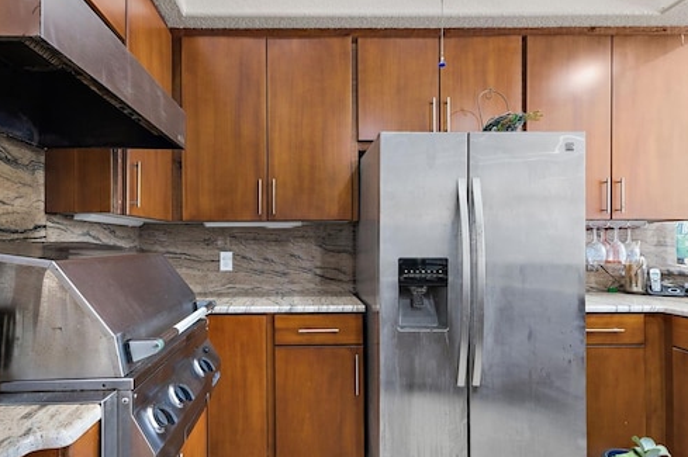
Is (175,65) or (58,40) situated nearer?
(58,40)

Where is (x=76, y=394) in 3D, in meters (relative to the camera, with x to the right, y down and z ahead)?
(-0.57, 0.35, 0.85)

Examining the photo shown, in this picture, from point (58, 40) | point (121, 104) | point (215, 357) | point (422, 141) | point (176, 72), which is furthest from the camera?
point (176, 72)

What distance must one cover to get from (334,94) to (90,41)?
1759 mm

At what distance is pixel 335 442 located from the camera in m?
2.24

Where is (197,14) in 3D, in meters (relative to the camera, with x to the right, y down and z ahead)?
(-0.81, -1.17, 2.30)

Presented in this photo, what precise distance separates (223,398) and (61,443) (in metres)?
1.59

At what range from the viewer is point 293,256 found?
2.79 metres

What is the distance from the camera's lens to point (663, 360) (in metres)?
2.35

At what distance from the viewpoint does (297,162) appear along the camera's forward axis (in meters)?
2.47

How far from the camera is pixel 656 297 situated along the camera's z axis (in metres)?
2.72

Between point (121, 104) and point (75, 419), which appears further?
point (121, 104)

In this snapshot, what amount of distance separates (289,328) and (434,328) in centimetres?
75

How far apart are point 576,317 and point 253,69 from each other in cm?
208

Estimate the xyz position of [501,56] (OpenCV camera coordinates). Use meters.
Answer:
(0.89, -0.98, 2.58)

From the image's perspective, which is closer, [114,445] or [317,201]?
[114,445]

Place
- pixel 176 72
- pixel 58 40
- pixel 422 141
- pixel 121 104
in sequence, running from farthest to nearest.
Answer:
pixel 176 72 > pixel 422 141 > pixel 121 104 > pixel 58 40

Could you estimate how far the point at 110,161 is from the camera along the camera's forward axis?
1761 millimetres

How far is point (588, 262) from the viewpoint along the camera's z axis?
286 centimetres

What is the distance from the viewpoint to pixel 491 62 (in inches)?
101

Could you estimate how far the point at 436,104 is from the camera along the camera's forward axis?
2.54 metres

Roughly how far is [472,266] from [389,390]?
0.67m

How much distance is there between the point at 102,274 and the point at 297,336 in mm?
1351
